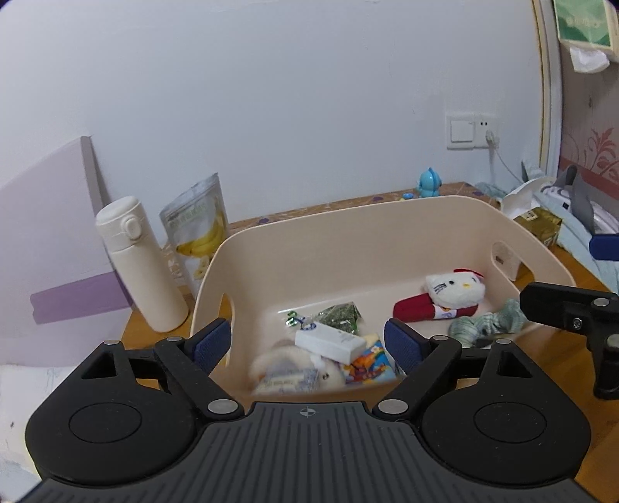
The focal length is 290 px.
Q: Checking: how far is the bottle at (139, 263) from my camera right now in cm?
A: 30.0 centimetres
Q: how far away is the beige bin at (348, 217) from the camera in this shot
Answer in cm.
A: 31.2 centimetres
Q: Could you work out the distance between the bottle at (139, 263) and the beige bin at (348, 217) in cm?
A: 24.8 centimetres
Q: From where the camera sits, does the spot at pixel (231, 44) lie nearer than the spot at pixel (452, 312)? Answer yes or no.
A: no
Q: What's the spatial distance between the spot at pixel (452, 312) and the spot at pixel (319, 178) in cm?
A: 41.4 centimetres
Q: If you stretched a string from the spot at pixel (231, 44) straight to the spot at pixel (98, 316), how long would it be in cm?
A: 66.4 centimetres
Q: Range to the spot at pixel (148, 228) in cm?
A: 30.7 centimetres
